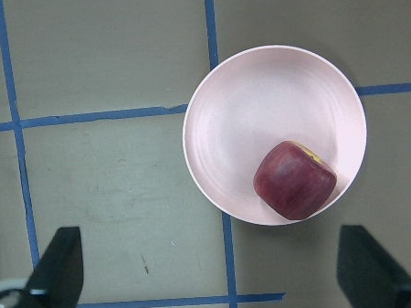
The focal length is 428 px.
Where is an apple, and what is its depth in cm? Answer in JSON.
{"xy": [293, 181], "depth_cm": 41.2}
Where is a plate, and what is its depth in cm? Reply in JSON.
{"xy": [243, 126], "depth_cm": 47.9}
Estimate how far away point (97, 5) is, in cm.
47.7
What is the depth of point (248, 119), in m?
0.478
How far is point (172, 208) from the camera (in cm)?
50.6
